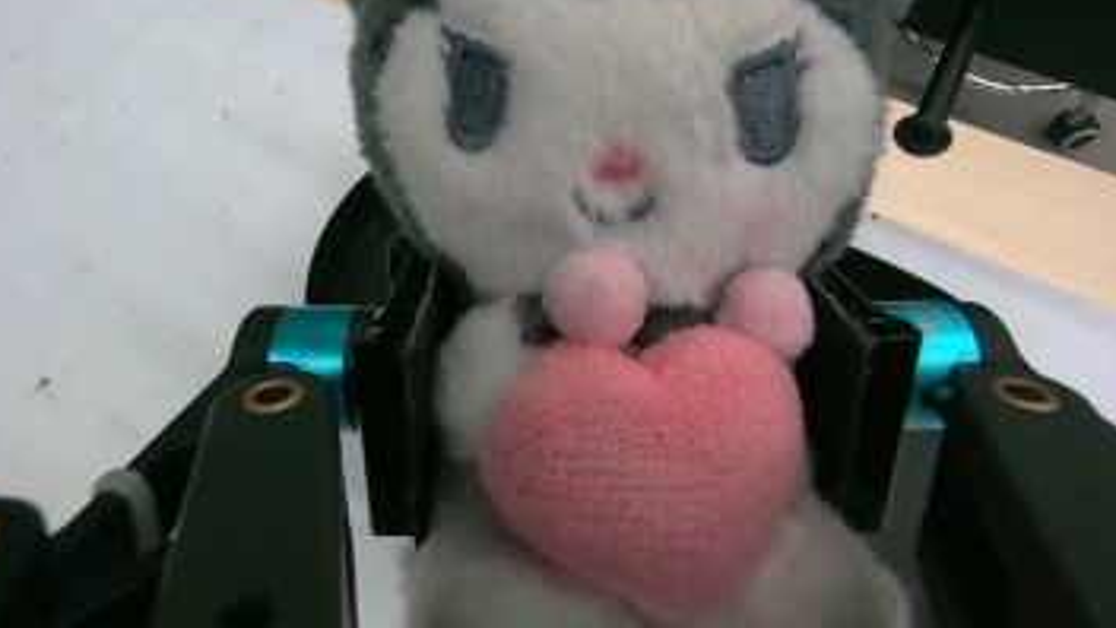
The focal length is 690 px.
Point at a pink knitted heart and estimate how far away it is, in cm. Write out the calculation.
Pixel: (645, 455)
Endpoints: (517, 381), (781, 518)
Size in pixels = sqrt((781 - 517)**2 + (518 - 381)**2) = 297 px
Physical size ~ 2.2 cm
Distance from the camera = focal length * physical size / size in pixels = 690 * 2.2 / 297 = 5.1 cm
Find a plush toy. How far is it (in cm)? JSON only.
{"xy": [626, 17], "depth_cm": 5.4}
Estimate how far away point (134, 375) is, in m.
0.30
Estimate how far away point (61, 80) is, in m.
0.39
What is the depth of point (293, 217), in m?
0.34
